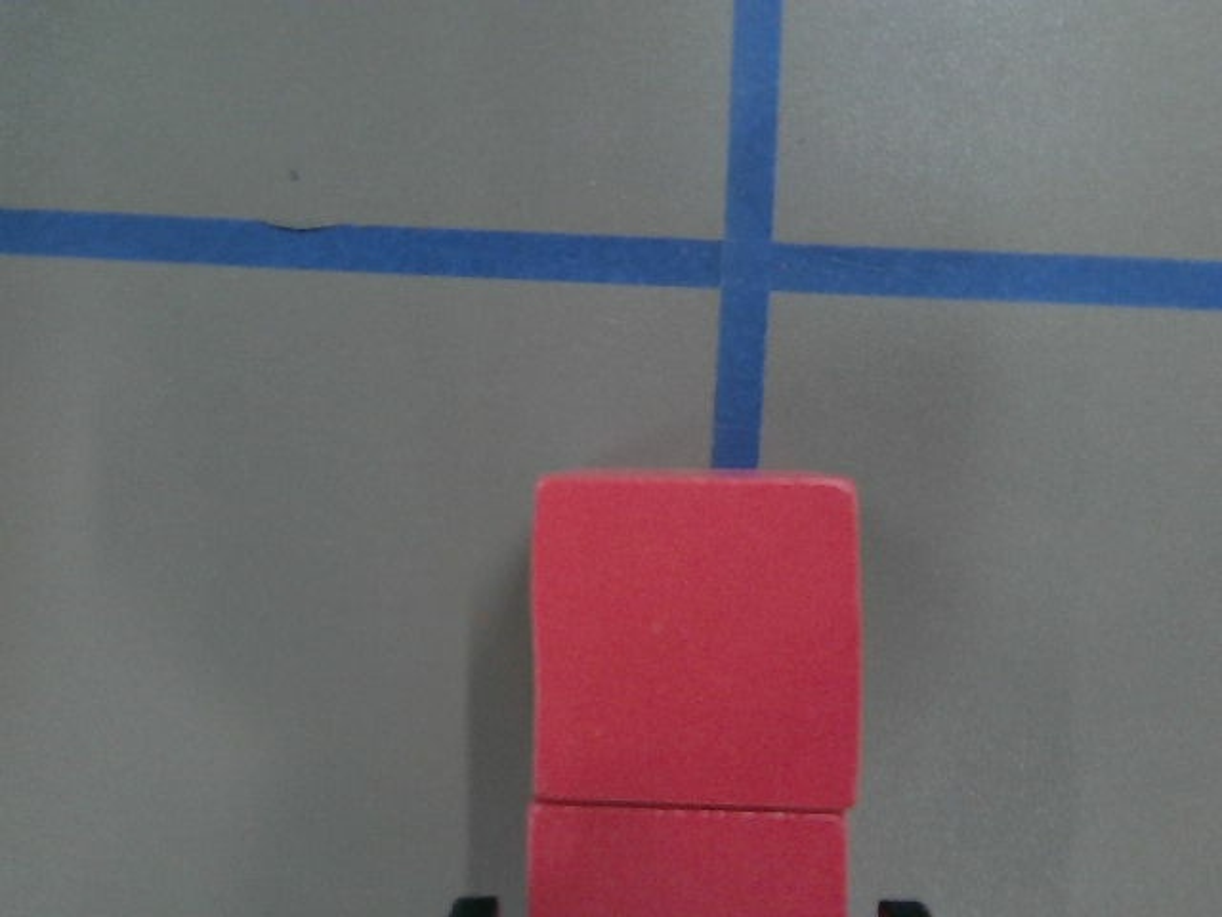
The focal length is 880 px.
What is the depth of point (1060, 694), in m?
0.181
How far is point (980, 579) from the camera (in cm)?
18.2
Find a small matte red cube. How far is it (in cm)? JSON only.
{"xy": [697, 597], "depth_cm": 13.6}
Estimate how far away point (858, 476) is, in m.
0.183
